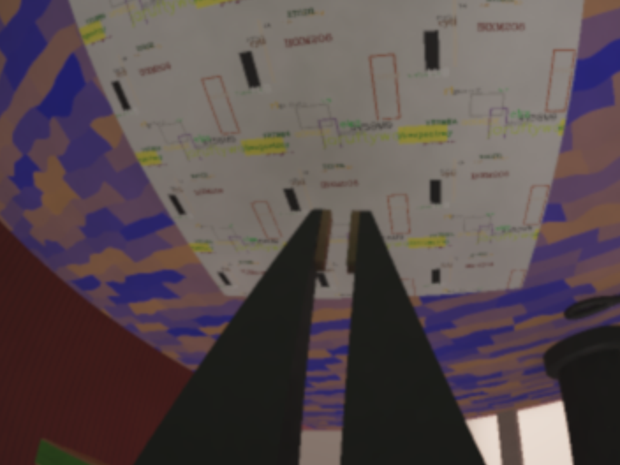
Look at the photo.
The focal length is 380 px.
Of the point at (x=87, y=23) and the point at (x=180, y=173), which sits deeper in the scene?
point at (x=180, y=173)
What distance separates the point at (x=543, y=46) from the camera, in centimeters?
10.7
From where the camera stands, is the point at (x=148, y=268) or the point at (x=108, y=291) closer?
point at (x=148, y=268)
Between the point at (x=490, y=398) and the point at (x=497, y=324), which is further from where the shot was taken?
point at (x=490, y=398)
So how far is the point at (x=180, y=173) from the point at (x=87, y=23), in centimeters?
8.9
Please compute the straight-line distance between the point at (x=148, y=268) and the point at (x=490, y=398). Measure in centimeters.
41.6
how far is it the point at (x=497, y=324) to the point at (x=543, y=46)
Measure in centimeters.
21.8
